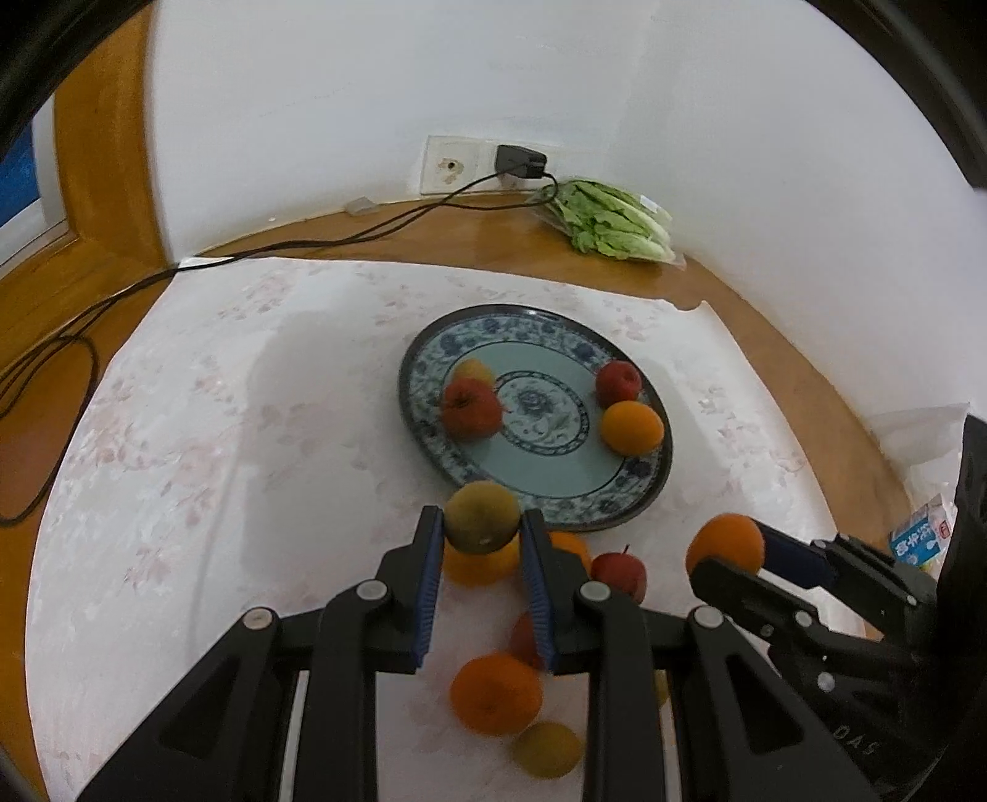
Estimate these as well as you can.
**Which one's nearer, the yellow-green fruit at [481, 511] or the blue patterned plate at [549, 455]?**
the yellow-green fruit

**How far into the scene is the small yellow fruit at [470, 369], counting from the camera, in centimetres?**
21.3 centimetres

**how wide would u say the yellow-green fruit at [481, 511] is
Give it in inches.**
0.9 inches

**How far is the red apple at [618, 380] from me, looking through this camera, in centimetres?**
22.8 centimetres

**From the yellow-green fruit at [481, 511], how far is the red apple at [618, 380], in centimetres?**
15.6 centimetres

